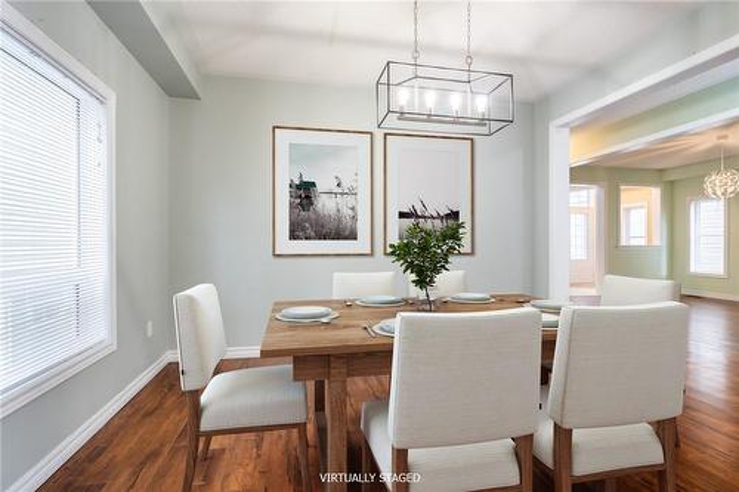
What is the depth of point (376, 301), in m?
2.188
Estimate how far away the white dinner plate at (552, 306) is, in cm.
206.1
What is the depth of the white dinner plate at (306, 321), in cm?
176.7
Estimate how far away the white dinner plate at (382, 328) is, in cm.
152.3
